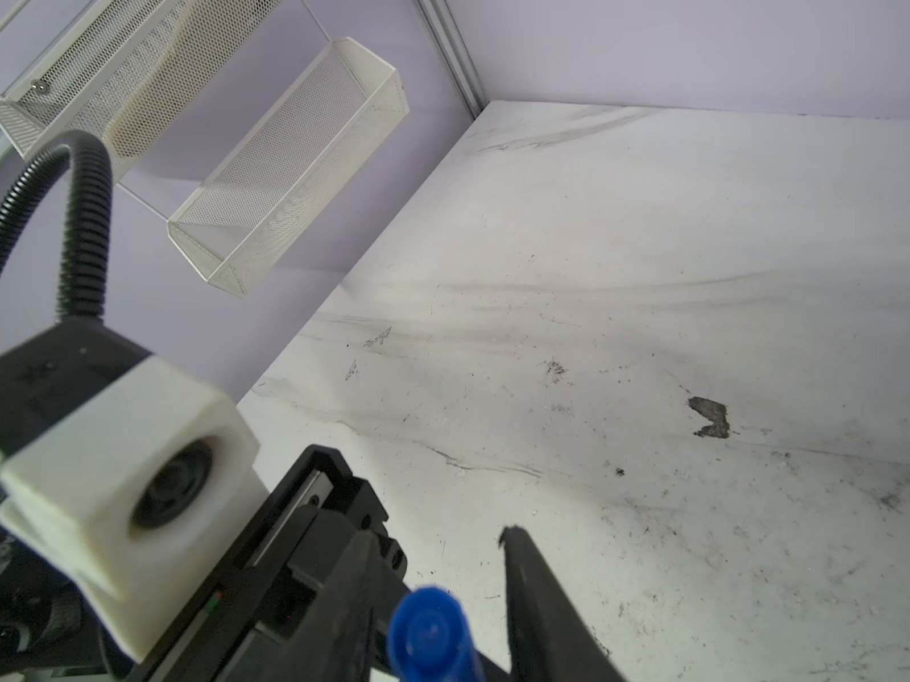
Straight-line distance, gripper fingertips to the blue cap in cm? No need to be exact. 2 centimeters.
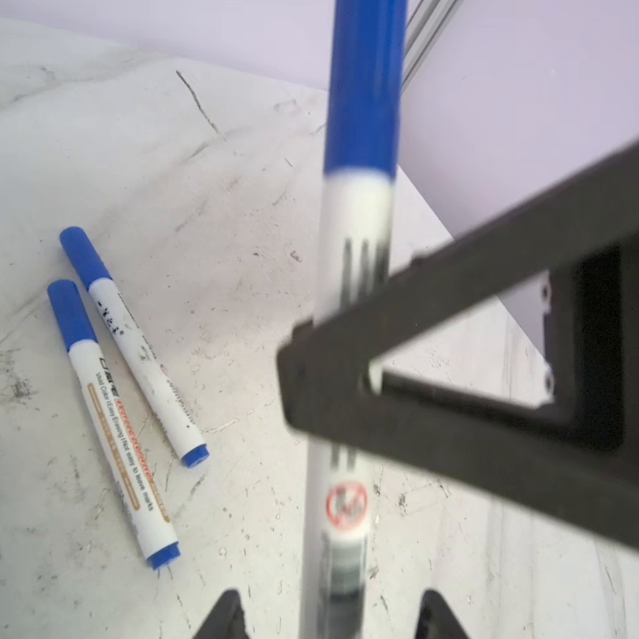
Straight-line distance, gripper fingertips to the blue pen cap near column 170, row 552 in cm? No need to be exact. 12 centimeters.
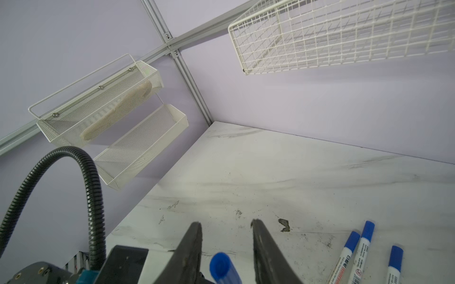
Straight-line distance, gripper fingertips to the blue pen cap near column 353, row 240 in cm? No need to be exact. 34 centimeters.
